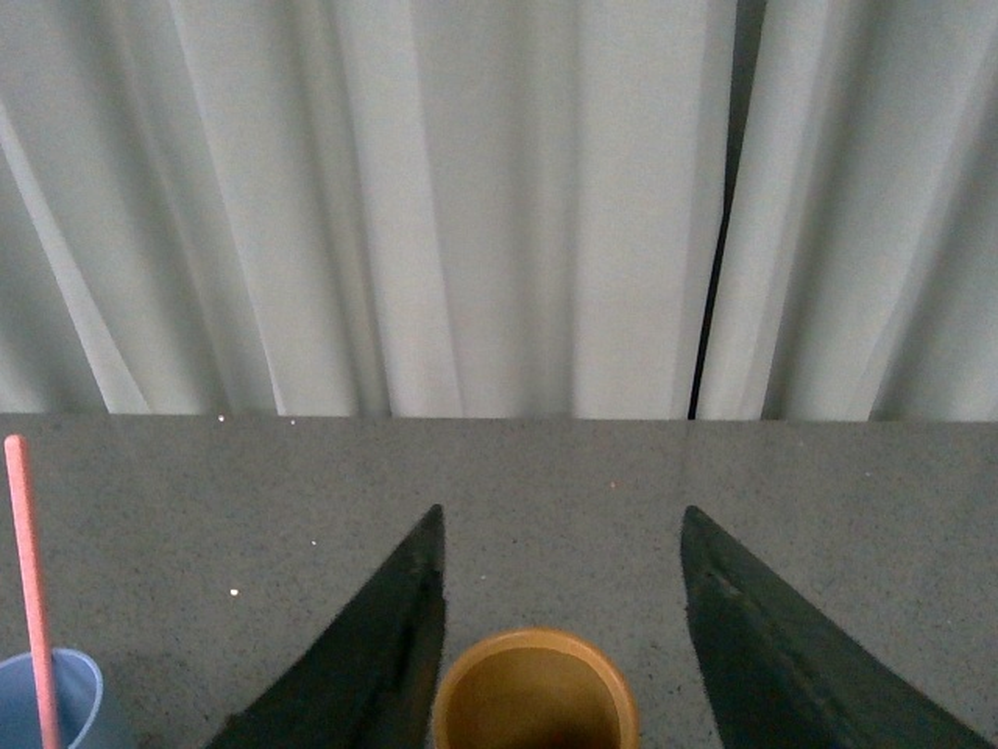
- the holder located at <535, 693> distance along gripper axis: 0.104 m
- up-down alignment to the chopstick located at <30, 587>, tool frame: down: 0.160 m
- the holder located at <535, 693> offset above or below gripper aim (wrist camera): down: 0.204 m
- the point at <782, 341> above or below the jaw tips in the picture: above
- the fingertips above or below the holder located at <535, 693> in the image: above
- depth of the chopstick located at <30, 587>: 0.291 m
